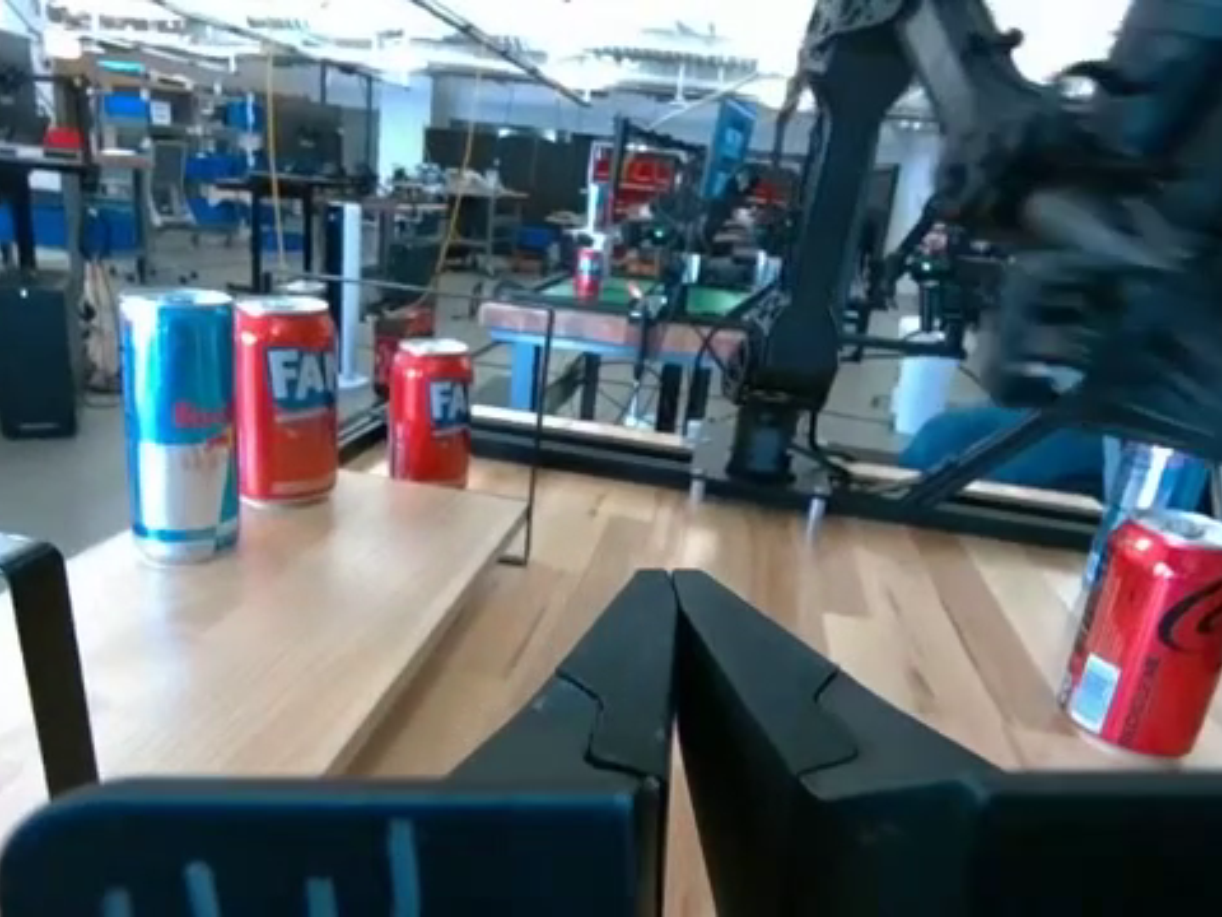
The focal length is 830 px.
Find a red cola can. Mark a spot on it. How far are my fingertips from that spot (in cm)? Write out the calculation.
Where the fingertips would meet: pixel (675, 610), depth ≈ 11.0 cm
Red cola can: pixel (431, 378), depth ≈ 64.1 cm
Ahead = object depth - fingertip depth = 64.1 - 11.0 = 53.1 cm
Right of the fingertips ≈ -14.0 cm
Down from the fingertips ≈ -8.7 cm
Total distance = sqrt(ahead^2 + right^2 + down^2) = sqrt(53.1^2 + (-14.0)^2 + (-8.7)^2) = 55.6 cm
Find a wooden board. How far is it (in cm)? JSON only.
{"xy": [255, 650], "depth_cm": 36.0}
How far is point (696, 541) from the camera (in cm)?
65.3
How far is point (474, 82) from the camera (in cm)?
396.6
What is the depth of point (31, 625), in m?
0.15
